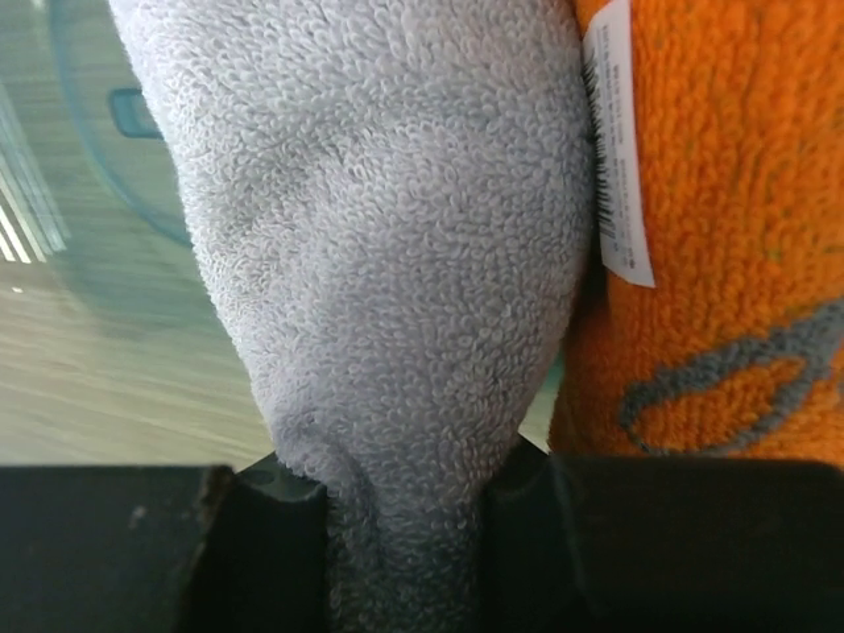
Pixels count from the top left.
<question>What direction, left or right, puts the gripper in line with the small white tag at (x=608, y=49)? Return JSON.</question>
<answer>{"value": "right"}</answer>
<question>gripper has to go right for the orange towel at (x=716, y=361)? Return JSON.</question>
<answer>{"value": true}</answer>
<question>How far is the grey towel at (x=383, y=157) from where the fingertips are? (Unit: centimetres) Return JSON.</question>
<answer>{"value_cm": 8.9}</answer>
